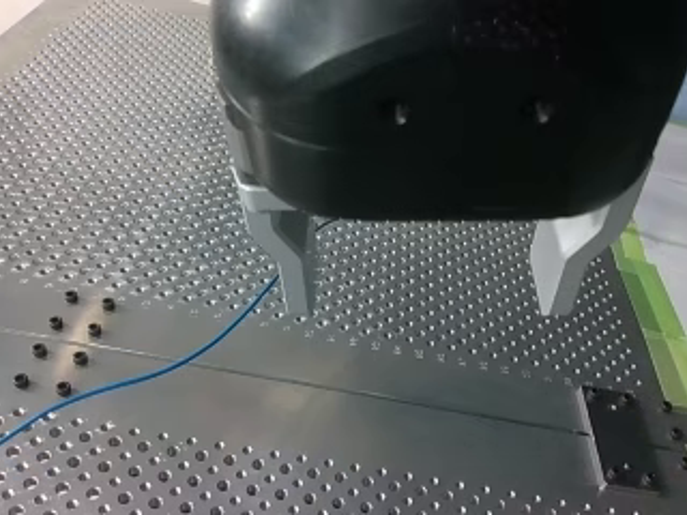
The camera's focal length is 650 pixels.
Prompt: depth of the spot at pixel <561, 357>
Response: 23.8 in

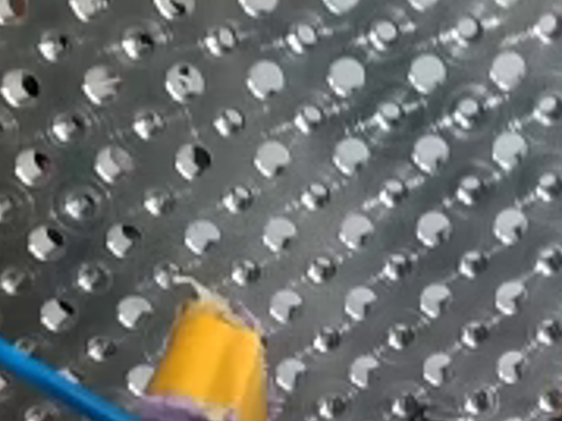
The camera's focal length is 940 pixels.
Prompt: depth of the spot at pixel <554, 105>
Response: 9.0 in

